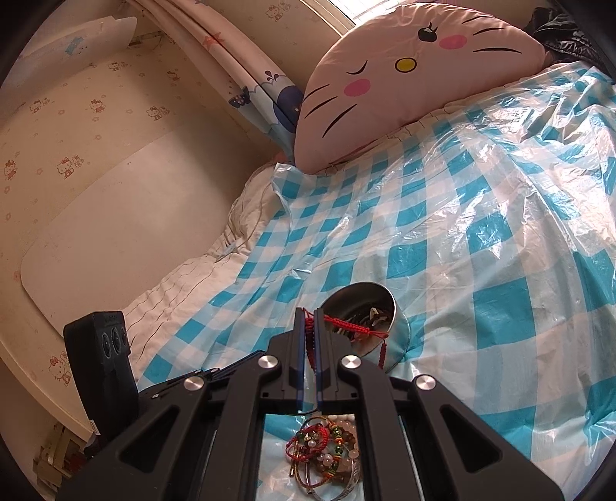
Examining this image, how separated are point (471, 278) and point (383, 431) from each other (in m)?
0.210

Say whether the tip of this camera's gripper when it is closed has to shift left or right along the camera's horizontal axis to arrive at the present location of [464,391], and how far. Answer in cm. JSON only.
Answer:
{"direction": "right", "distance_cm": 12.3}

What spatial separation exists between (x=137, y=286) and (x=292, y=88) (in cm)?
102.1

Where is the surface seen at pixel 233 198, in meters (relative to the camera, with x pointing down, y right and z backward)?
(-0.282, -0.356, -1.051)

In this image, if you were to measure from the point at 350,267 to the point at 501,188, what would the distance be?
0.825 ft

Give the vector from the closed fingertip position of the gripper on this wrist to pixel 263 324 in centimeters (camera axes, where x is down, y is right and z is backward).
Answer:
(8.0, -8.3, -27.4)

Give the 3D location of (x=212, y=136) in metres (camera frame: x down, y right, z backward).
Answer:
(-0.635, -0.507, -1.043)

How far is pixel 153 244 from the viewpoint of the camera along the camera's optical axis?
74.5 centimetres

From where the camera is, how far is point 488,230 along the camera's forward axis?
21.2 centimetres

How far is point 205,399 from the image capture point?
0.199 feet

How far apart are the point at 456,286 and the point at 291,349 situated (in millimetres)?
199

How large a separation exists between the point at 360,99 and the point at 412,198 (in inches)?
19.82

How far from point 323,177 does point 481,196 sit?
637 millimetres

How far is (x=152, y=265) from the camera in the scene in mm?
727

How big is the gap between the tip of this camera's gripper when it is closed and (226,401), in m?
0.076

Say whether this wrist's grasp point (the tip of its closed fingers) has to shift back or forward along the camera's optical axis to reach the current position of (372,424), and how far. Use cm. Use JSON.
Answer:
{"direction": "back", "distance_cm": 8.0}

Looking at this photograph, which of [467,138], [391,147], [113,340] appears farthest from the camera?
[391,147]

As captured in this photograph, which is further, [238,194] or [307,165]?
[238,194]

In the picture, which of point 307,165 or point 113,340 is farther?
point 307,165

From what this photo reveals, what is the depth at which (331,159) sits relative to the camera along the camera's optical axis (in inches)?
33.30

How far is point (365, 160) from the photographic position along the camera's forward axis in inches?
28.76

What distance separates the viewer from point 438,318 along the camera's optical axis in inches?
8.04

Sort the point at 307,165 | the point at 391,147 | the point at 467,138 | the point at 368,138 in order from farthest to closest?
the point at 307,165 > the point at 368,138 > the point at 391,147 > the point at 467,138

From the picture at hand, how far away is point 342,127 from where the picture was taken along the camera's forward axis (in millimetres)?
740

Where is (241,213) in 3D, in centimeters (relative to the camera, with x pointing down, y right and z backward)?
(-17.3, -26.1, -86.9)

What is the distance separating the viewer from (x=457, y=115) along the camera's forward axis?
47.2 cm
